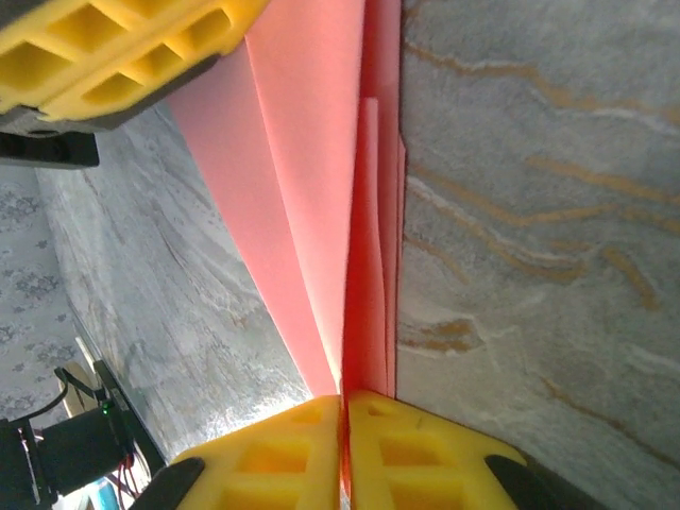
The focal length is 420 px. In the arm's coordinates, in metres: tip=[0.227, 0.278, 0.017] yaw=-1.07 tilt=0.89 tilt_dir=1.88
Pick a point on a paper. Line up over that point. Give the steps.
Paper: at (319, 202)
Going straight down, the gripper lands at: (362, 403)
Error right in the image ≈ -0.005 m
Error up in the image ≈ 0.047 m
Image right, in the arm's axes = (cos(yaw), sin(yaw)) = (cos(-1.07), sin(-1.07)) = (0.480, -0.877)
Image up, in the arm's axes = (-sin(yaw), cos(yaw)) = (0.877, 0.480)
Move = error right × image right + error up × image up = -0.005 × (0.480, -0.877) + 0.047 × (0.877, 0.480) = (0.039, 0.027) m
Target = tip + move = (0.227, 0.278) + (0.039, 0.027) = (0.266, 0.305) m
Distance to move = √(0.039² + 0.027²) = 0.047 m
Lined up already (within 0.02 m)? 0.047 ≥ 0.02, so no
